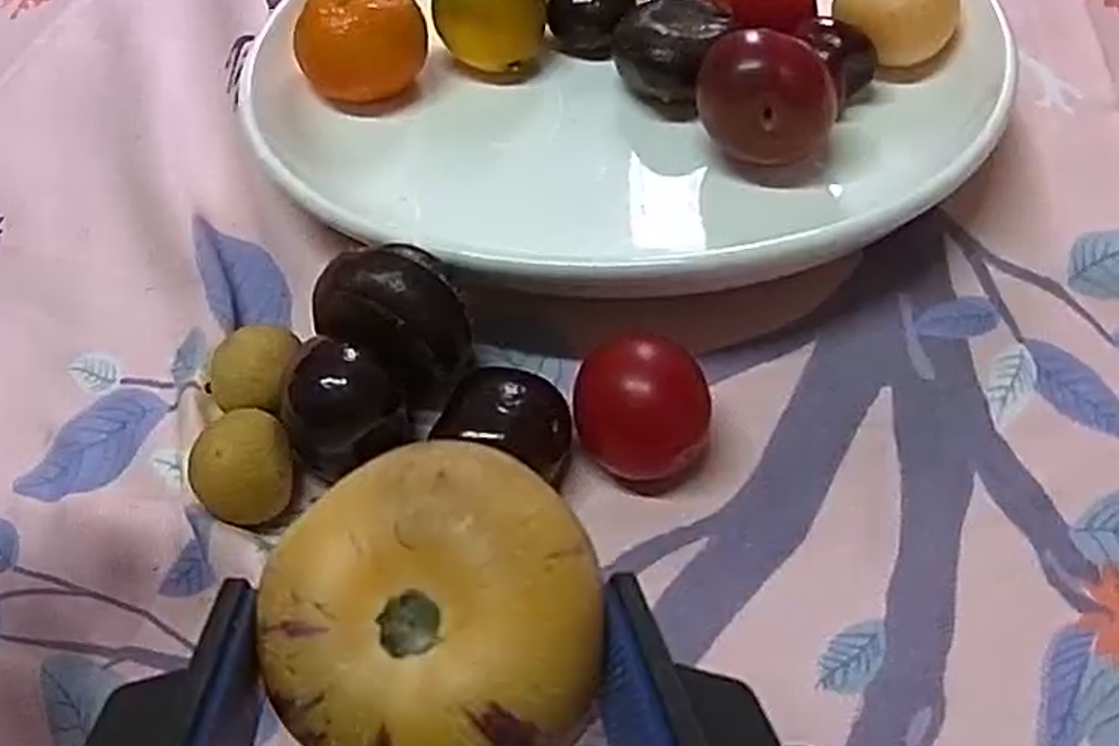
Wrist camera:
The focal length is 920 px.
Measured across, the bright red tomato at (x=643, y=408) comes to 3.0 cm.
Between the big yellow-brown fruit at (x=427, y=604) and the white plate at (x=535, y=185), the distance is 18.6 cm.
